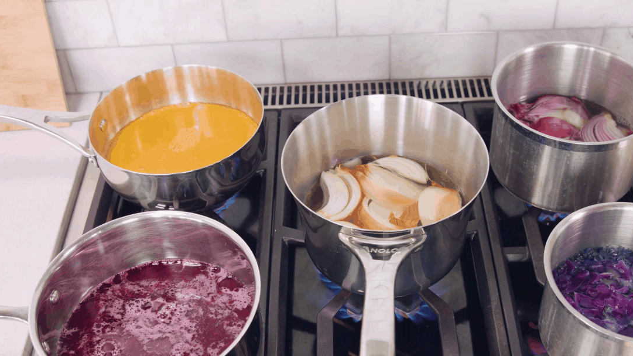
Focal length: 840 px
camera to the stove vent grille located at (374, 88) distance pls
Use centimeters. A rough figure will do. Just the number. 101
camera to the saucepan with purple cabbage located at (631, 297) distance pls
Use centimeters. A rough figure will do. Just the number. 73
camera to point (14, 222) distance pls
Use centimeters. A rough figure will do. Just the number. 87
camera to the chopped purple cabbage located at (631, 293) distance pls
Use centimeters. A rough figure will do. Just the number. 74
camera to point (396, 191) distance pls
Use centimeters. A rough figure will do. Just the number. 84
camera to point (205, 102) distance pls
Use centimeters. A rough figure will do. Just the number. 94
